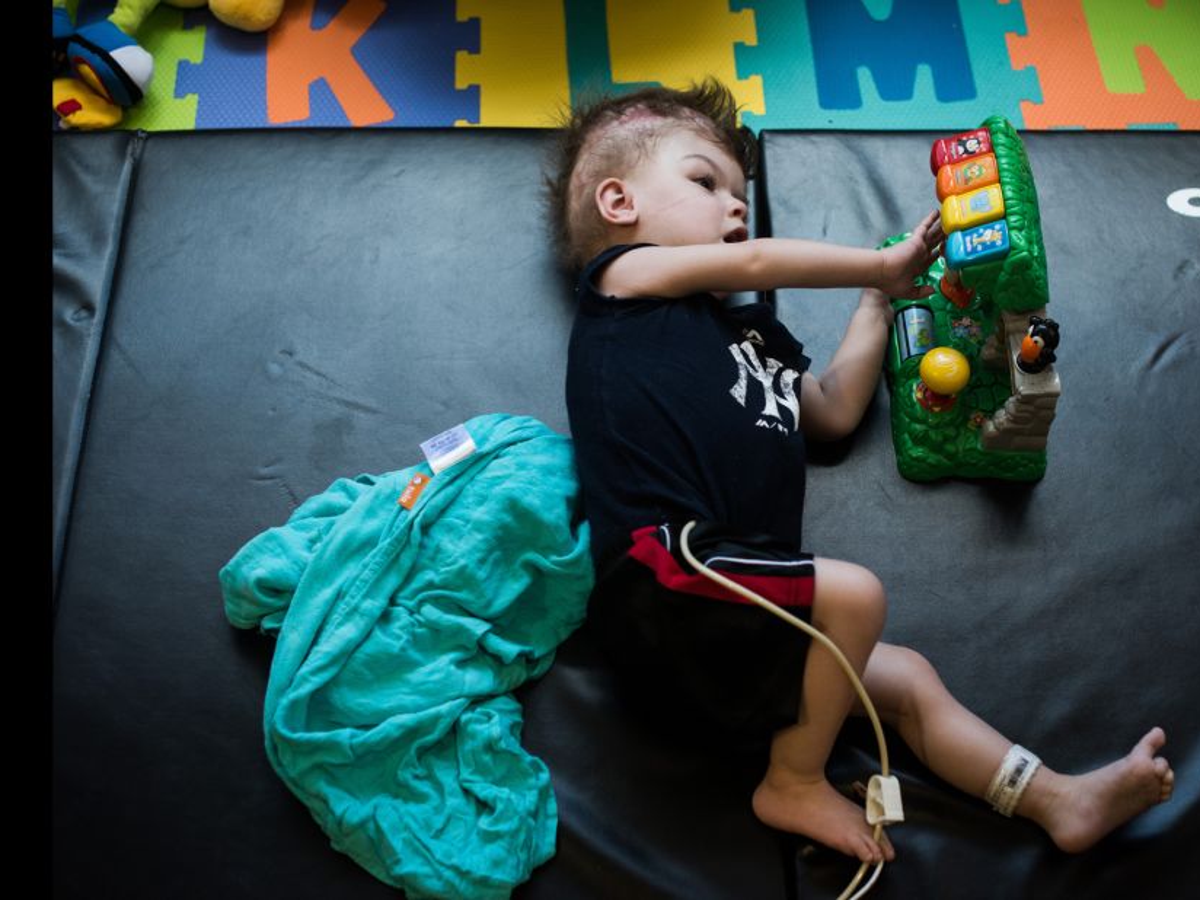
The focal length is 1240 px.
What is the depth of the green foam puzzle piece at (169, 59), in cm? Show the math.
Opposite edges: (172, 8), (158, 130)
True size ≈ 20.7 cm
Size in pixels = √((172 - 158)² + (130 - 8)²) = 123 px
Depth = focal length × true size / size in pixels = 1240 × 20.7 / 123 = 208.7 cm
